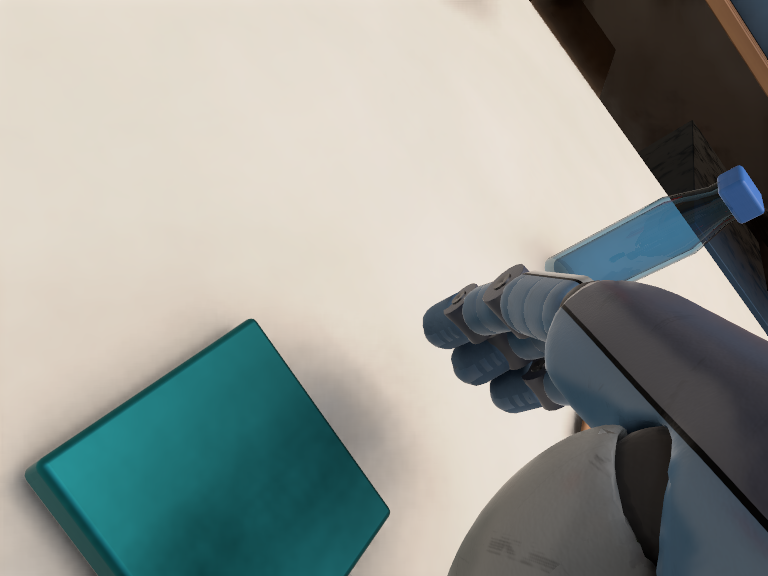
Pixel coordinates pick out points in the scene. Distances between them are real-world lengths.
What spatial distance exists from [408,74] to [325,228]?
0.460ft

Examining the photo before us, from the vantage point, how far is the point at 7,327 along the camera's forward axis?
0.146m

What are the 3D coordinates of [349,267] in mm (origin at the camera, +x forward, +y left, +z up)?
(239, 13, 7)

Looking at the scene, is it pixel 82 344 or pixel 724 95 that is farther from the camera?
pixel 724 95

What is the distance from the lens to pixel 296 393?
183mm

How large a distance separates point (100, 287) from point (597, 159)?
0.428 metres

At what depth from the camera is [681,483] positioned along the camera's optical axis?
68 millimetres

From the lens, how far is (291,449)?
173 millimetres

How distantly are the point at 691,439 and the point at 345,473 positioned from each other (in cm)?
12.5

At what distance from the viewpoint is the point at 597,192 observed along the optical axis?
0.473 metres

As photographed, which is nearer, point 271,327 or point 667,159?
point 271,327

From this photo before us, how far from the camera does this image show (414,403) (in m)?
0.232

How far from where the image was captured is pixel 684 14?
5.577ft

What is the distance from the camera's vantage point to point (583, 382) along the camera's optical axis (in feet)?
0.319

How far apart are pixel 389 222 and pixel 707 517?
0.215 meters

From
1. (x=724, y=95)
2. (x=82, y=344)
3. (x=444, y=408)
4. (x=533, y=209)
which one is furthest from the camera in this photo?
(x=724, y=95)

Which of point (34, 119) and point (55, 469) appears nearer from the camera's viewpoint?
point (55, 469)

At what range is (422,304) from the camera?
0.261 meters

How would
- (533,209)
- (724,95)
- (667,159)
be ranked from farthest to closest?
(724,95) → (667,159) → (533,209)

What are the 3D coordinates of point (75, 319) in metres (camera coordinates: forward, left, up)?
(0.158, 0.074, -0.008)

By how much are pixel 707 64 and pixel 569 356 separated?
193.5 centimetres

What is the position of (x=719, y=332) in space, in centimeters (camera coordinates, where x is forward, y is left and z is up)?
(8.8, -4.5, -0.6)

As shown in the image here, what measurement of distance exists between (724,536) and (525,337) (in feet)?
0.323
